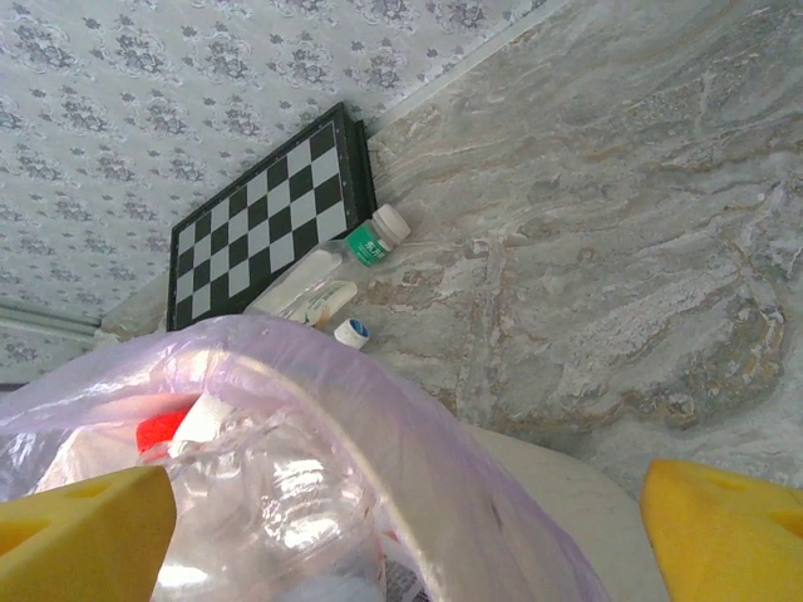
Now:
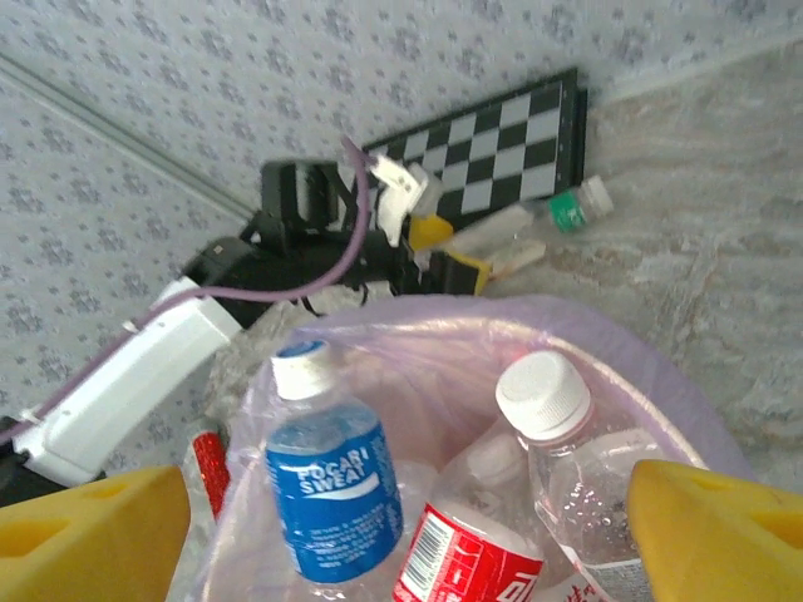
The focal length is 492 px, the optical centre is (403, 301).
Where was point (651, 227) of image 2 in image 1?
[444, 238]
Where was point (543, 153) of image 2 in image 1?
[330, 193]
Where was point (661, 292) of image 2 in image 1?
[467, 300]
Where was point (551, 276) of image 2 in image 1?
[370, 312]
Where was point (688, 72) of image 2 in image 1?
[441, 84]
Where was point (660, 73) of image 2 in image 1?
[420, 90]
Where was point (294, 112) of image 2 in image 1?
[82, 213]
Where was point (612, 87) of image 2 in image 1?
[385, 112]
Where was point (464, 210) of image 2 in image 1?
[273, 268]
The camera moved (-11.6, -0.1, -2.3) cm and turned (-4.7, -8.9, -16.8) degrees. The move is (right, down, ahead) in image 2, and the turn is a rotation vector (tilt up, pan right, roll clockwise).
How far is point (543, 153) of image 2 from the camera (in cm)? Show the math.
In image 1: (330, 193)
Lens distortion: small
With the camera's turn undone = (330, 193) rotated by (4.7, 8.9, 16.8) degrees = (446, 145)
Parallax in x = 446 - 543 = -97 px
Pixels from centre = 446 - 403 = 43 px
Depth = (focal length * move right - pixels from centre * move ahead) / parallax = (492 * (-11.6) - 43 * (-2.3)) / (-97) = (-5707.2 - (-98.9)) / (-97) = -5608.3 / (-97) = 57.8 cm
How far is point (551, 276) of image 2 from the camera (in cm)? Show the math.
In image 1: (370, 312)
Lens distortion: small
With the camera's turn undone = (370, 312) rotated by (4.7, 8.9, 16.8) degrees = (450, 273)
Parallax in x = 450 - 551 = -101 px
Pixels from centre = 450 - 403 = 47 px
Depth = (focal length * move right - pixels from centre * move ahead) / parallax = (492 * (-11.6) - 47 * (-2.3)) / (-101) = (-5707.2 - (-108.1)) / (-101) = -5599.1 / (-101) = 55.4 cm
